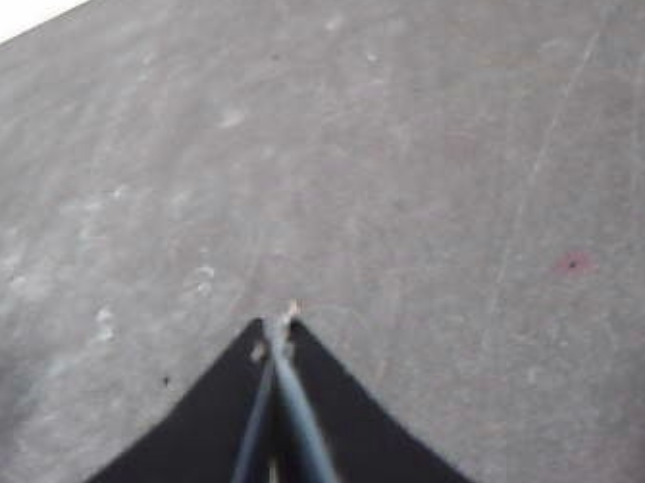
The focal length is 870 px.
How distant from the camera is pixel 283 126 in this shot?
0.445 m

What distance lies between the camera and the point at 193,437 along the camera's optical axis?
9.2 cm

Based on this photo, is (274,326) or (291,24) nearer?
(274,326)

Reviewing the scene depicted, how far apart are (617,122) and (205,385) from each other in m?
0.263

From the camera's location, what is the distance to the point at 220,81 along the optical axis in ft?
1.713

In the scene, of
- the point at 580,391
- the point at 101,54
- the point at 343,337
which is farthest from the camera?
the point at 101,54

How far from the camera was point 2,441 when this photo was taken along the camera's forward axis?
0.363 meters

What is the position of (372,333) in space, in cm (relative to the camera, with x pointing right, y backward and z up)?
(1.7, -30.8, -3.2)

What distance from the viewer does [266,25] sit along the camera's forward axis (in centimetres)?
55.2

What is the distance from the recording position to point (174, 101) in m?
0.533

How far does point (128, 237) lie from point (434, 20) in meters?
0.195

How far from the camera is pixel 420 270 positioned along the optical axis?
32.1 centimetres

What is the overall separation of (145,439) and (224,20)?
0.536 metres

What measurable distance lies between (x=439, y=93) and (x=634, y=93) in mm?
91

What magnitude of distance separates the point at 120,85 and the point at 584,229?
1.278 feet

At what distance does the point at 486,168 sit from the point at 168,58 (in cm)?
31.4

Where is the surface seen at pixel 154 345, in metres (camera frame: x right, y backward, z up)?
(-0.070, -0.362, -0.043)

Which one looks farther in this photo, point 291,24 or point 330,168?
point 291,24

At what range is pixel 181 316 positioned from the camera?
36.7 cm

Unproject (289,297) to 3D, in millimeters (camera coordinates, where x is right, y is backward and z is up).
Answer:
(-13, -344, -22)

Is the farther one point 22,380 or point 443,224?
point 22,380

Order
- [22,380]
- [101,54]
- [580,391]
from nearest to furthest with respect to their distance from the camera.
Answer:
[580,391] → [22,380] → [101,54]

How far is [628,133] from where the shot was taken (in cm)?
32.2
